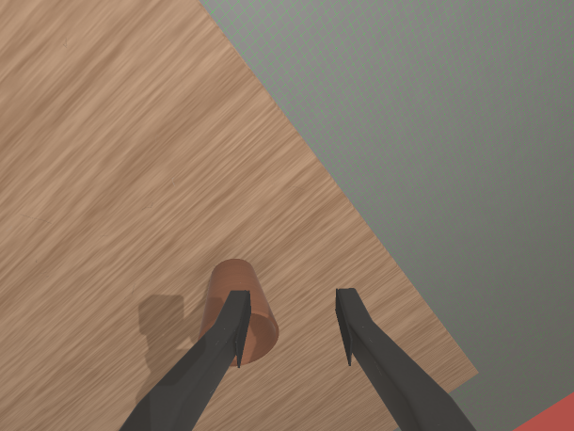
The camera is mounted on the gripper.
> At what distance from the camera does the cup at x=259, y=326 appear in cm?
27.1 cm.
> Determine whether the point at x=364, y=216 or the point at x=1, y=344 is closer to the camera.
The point at x=1, y=344.
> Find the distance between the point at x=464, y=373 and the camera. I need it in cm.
56.9 cm.
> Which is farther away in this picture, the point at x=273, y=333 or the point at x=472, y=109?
The point at x=472, y=109.
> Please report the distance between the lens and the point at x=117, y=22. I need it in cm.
18.8 cm.
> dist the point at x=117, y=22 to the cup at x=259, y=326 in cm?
27.2 cm.
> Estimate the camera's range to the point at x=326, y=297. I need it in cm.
36.1 cm.
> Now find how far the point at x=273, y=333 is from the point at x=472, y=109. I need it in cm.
117.8 cm.
